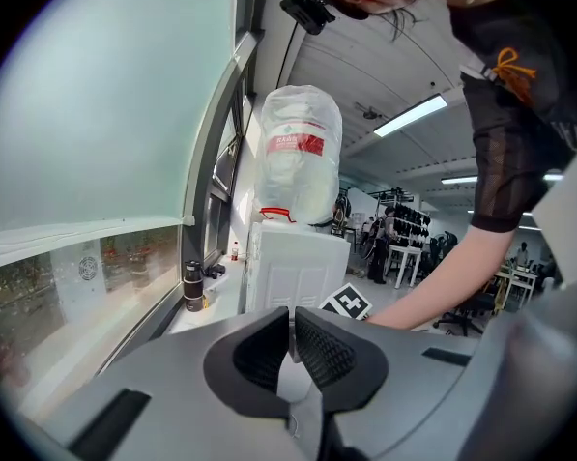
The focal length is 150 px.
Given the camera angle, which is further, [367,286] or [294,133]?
[367,286]

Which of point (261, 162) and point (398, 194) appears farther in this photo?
point (398, 194)

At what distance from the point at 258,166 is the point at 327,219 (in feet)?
0.947

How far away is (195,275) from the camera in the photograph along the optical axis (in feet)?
1.911

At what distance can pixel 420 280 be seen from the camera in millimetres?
2518

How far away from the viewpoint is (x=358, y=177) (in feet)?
13.533

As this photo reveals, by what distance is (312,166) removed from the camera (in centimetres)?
39.1

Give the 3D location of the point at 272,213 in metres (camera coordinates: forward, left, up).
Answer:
(0.432, 0.049, 0.052)

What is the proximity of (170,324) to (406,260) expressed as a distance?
10.104ft

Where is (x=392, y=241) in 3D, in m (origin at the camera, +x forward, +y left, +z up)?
(2.601, -2.121, -0.205)

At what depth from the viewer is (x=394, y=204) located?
3166 mm

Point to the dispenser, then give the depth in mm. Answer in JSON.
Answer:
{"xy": [292, 265], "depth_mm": 368}

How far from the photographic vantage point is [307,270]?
384mm

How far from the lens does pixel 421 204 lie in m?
3.809

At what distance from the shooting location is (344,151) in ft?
10.313

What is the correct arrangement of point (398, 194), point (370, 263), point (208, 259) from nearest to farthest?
point (208, 259) < point (370, 263) < point (398, 194)

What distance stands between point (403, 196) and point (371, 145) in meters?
2.395

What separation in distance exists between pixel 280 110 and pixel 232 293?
0.955 metres
